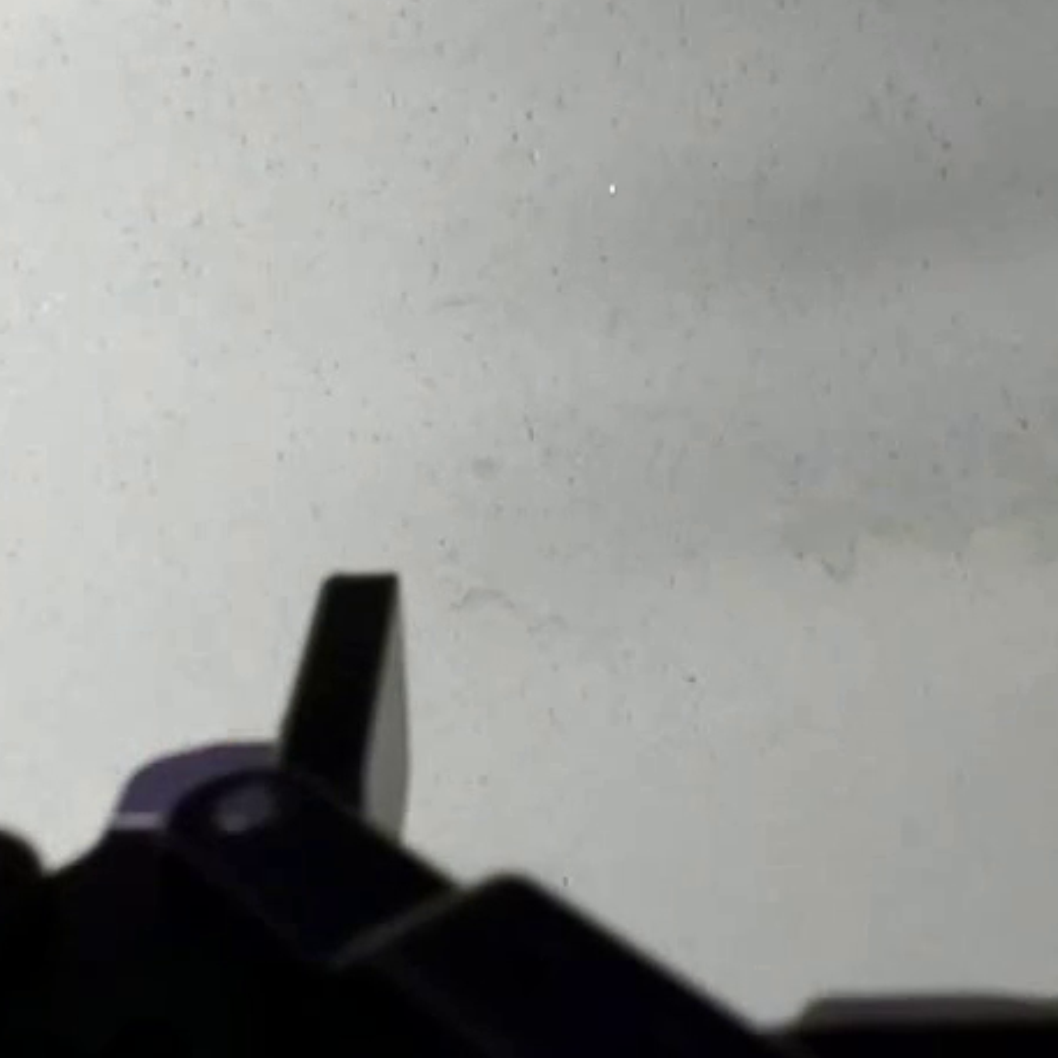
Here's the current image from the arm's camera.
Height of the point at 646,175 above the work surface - 0.000 m
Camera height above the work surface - 0.596 m
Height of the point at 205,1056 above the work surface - 0.515 m
